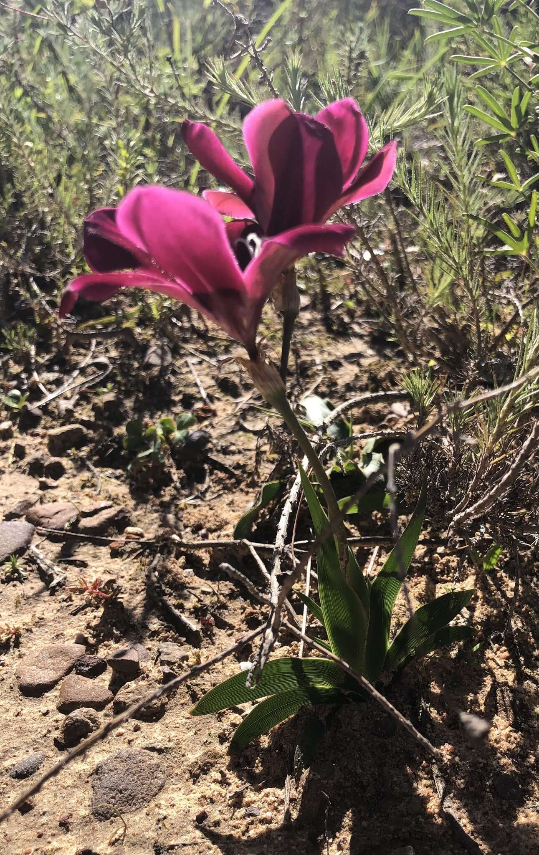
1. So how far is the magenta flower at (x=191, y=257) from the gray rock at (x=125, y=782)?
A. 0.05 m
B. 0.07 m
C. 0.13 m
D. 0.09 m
C. 0.13 m
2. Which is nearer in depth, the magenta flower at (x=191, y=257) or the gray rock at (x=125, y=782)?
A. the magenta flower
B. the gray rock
A. the magenta flower
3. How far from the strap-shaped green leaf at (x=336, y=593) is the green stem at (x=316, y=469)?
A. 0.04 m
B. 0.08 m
A. 0.04 m
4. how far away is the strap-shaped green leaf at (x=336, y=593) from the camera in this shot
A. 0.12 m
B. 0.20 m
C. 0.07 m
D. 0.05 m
B. 0.20 m
